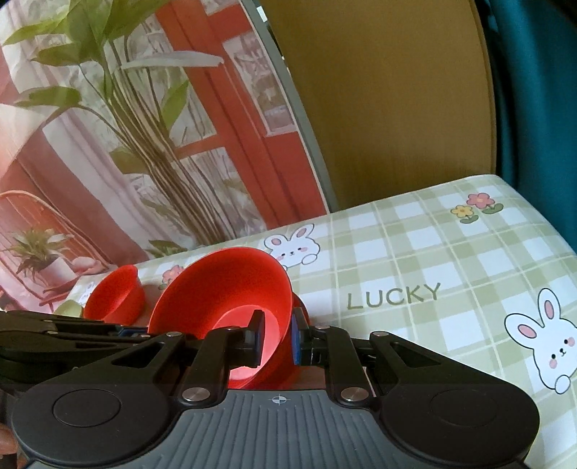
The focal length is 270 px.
Tell me the distance from the camera to point (154, 201). Use millimeters. Roughly is fine. Digits only.
448
Q: distance between point (392, 277) and point (475, 303) (millimeters)? Roughly is fine. Digits only.
94
I want to know how far point (496, 311) is from the camera. Use millimeters. Roughly is fine. Digits only.
179
What's the distance from my viewpoint to point (262, 124) (millimeters)? Roughly is fine. Digits only.
344
Can you tell if point (471, 250) is more than 600 mm away from the camera?
no
